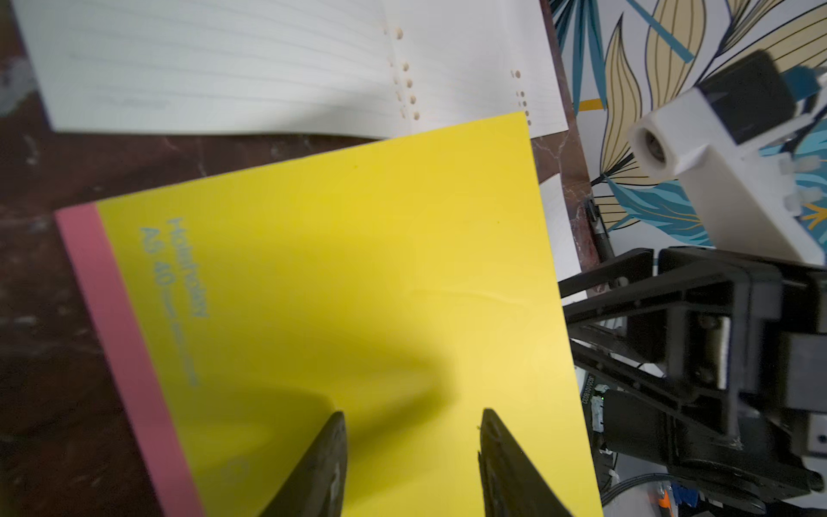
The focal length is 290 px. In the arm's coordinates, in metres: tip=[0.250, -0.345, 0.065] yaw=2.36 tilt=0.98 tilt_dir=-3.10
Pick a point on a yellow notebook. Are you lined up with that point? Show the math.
Yellow notebook: pixel (291, 291)
Spot straight below the gripper: (402, 417)
Error right in the picture ≈ -0.035 m
Error up in the picture ≈ 0.038 m
Picture right, in the arm's axes = (cos(yaw), sin(yaw)) = (cos(2.36), sin(2.36)) = (-0.710, 0.704)
Picture up, in the arm's axes = (-sin(yaw), cos(yaw)) = (-0.704, -0.710)
Move = error right * picture right + error up * picture up = -0.035 * (-0.710, 0.704) + 0.038 * (-0.704, -0.710) = (-0.002, -0.052) m
Target = tip + move = (0.250, -0.345) + (-0.002, -0.052) = (0.248, -0.397) m
Distance to move = sqrt((-0.002)^2 + (-0.052)^2) = 0.052 m
Lined up (within 0.02 m)? 0.052 >= 0.02, so no
